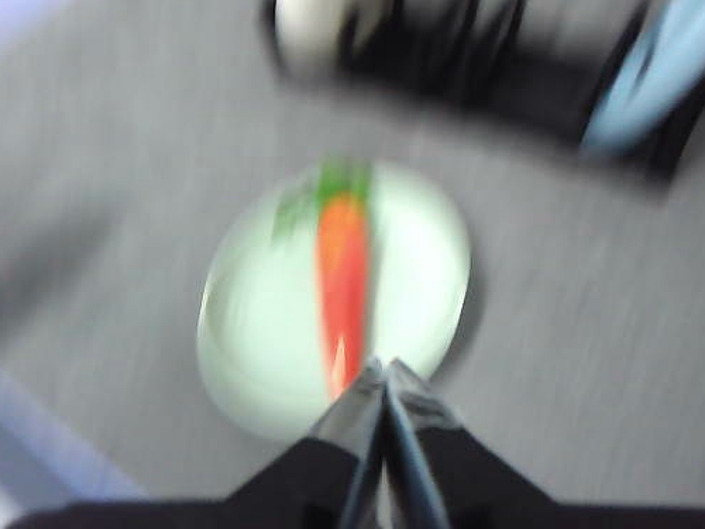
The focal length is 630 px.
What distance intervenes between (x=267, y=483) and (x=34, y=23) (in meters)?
0.92

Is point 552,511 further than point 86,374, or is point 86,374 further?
point 86,374

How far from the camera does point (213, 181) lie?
23.49 inches

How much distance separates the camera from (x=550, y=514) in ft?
0.19

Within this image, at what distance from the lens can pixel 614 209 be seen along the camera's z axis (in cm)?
47.5

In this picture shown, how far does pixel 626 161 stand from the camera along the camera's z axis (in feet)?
1.56

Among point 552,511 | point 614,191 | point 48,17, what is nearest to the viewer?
point 552,511

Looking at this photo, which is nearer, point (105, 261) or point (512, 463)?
point (512, 463)

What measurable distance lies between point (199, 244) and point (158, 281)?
0.04 m

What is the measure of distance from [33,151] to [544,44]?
531 mm

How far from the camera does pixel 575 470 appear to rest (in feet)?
1.22

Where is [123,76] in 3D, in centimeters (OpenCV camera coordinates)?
(-25.6, -21.1, 72.8)

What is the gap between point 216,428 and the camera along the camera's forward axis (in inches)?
17.51

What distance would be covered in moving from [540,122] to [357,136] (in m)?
0.17

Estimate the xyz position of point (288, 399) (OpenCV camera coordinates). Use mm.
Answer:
(-44, 94, 443)

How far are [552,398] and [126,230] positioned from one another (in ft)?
1.29

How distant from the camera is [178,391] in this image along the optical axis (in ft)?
1.54

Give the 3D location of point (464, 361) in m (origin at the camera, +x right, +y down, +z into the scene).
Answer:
(0.077, 0.067, 0.432)

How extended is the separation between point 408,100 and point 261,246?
0.628ft

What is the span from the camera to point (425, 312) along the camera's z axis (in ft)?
1.50

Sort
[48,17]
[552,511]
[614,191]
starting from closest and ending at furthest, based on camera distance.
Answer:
1. [552,511]
2. [614,191]
3. [48,17]

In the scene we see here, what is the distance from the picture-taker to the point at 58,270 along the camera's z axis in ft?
1.87

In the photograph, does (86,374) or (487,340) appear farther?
(86,374)
